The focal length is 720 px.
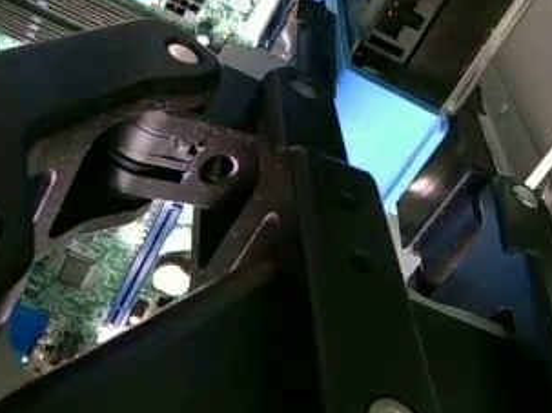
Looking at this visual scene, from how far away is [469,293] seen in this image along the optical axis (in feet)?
0.369

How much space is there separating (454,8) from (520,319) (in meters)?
0.070

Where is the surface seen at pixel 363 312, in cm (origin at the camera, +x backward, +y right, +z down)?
(-7.6, 0.9, 1.1)

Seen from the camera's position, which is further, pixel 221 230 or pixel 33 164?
pixel 221 230

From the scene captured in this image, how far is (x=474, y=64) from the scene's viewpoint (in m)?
0.143

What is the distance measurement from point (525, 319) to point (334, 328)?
0.110 ft

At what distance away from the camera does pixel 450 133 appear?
141 mm

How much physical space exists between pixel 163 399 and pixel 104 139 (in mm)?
45

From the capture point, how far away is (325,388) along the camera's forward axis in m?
0.066

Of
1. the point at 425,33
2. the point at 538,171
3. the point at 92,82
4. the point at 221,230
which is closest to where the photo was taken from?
the point at 92,82

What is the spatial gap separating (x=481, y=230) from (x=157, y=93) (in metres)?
0.057

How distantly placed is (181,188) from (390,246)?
3.6 cm

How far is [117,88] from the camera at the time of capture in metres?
0.094

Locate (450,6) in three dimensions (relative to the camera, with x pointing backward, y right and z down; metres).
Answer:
(-0.138, 0.035, -0.040)

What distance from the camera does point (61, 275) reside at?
0.403 m

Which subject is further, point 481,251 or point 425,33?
point 425,33

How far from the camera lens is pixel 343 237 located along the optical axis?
0.278 feet

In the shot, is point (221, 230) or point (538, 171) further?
point (538, 171)

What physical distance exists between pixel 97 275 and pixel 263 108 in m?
0.310

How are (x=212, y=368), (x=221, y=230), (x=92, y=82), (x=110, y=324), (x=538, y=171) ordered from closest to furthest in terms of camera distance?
(x=212, y=368) → (x=92, y=82) → (x=221, y=230) → (x=538, y=171) → (x=110, y=324)

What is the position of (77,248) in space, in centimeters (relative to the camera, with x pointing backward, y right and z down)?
(-39.3, -10.3, 2.1)

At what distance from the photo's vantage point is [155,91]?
0.098m

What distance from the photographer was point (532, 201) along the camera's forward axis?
0.398ft
